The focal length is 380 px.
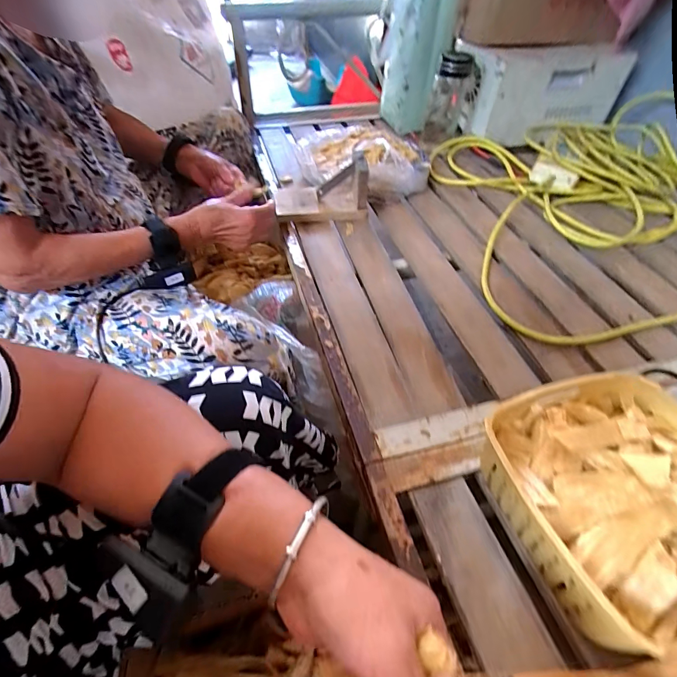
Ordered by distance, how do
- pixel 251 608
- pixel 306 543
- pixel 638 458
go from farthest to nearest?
1. pixel 251 608
2. pixel 638 458
3. pixel 306 543

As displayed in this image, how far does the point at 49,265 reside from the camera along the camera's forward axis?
408 millimetres

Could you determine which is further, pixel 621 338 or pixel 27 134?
pixel 621 338

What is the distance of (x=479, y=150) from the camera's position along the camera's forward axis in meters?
0.832

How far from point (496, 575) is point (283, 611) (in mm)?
191

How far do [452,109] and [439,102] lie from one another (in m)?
0.034

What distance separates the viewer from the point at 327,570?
0.673 feet

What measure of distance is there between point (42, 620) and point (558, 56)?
1.092 metres

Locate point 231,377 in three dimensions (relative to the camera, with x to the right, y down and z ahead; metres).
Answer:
(-0.097, 0.035, 0.337)

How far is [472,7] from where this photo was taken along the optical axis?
78.4cm

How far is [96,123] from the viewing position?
50.0 cm

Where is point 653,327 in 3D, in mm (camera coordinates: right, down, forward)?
(415, -14, 515)

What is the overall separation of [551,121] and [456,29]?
0.285 metres

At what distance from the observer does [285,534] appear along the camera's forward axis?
0.709 ft

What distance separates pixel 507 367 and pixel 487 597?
0.808 feet

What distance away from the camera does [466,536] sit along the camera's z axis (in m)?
0.335

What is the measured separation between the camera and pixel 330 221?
2.128 feet

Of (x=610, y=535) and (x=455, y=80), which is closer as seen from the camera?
(x=610, y=535)

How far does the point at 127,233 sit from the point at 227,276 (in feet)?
0.804

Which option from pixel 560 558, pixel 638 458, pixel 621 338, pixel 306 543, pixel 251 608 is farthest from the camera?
pixel 621 338

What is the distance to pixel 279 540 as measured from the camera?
0.216 meters

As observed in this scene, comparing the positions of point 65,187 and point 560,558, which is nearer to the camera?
point 560,558

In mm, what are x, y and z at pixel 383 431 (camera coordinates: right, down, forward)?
(48, 99, 405)
